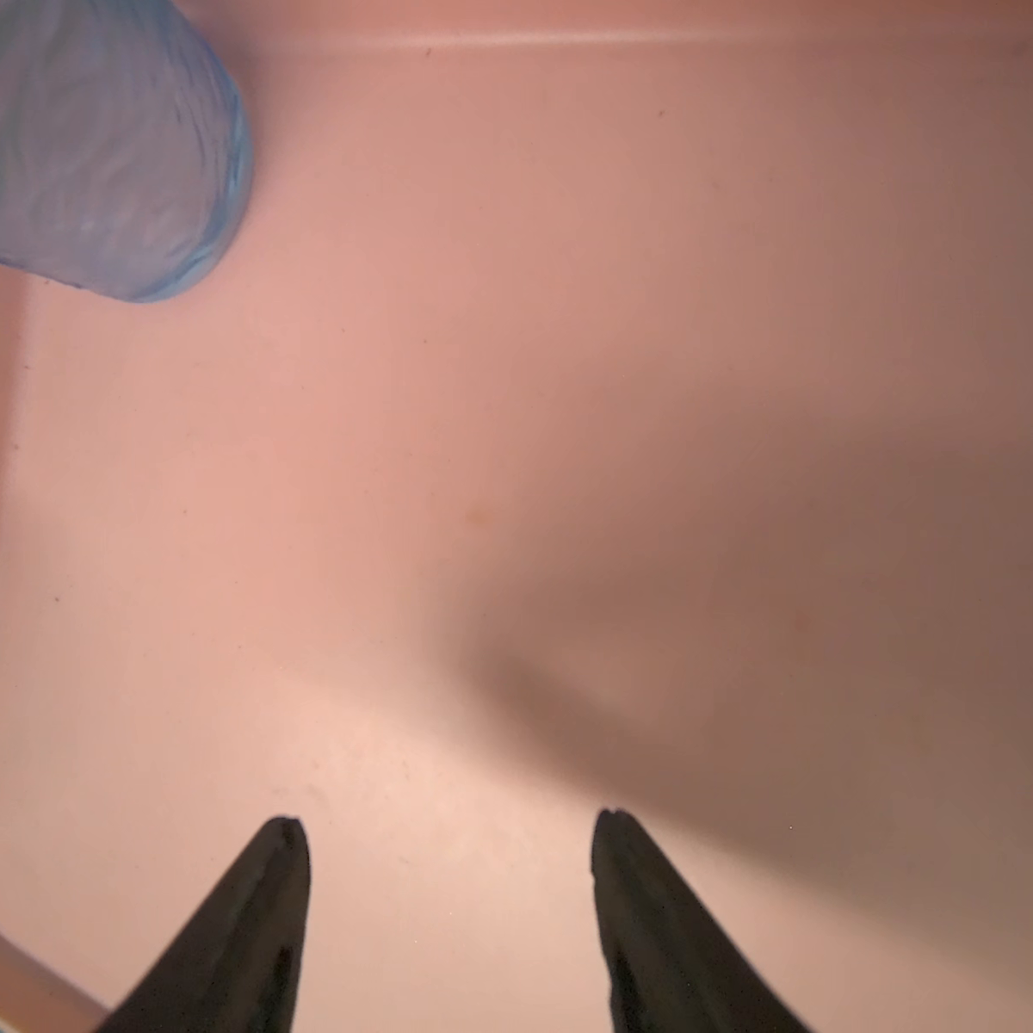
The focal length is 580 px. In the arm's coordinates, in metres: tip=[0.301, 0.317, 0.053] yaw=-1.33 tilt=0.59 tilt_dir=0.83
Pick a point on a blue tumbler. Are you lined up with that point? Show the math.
Blue tumbler: at (32, 131)
Where the gripper would land: (501, 752)
Offset right in the image ≈ -0.073 m
Offset up in the image ≈ 0.116 m
Image right, in the arm's axes = (cos(yaw), sin(yaw)) = (cos(-1.33), sin(-1.33)) = (0.238, -0.971)
Image up, in the arm's axes = (-sin(yaw), cos(yaw)) = (0.971, 0.238)
Move = offset right * image right + offset up * image up = -0.073 * (0.238, -0.971) + 0.116 * (0.971, 0.238) = (0.095, 0.098) m
New position = tip + move = (0.301, 0.317) + (0.095, 0.098) = (0.396, 0.415) m
Length of the move = sqrt(0.095^2 + 0.098^2) = 0.136 m
Lined up (within 0.02 m)? 0.136 >= 0.02, so no
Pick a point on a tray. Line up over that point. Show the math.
Tray: at (692, 449)
Where the gripper would land: (501, 752)
Offset right in the image ≈ 0.041 m
Offset up in the image ≈ 0.062 m
Image right, in the arm's axes = (cos(yaw), sin(yaw)) = (cos(-1.33), sin(-1.33)) = (0.238, -0.971)
Image up, in the arm's axes = (-sin(yaw), cos(yaw)) = (0.971, 0.238)
Move = offset right * image right + offset up * image up = 0.041 * (0.238, -0.971) + 0.062 * (0.971, 0.238) = (0.070, -0.025) m
New position = tip + move = (0.301, 0.317) + (0.070, -0.025) = (0.371, 0.292) m
Length of the move = sqrt(0.070^2 + (-0.025)^2) = 0.074 m
Already lined up (within 0.02 m)? 0.074 >= 0.02, so no
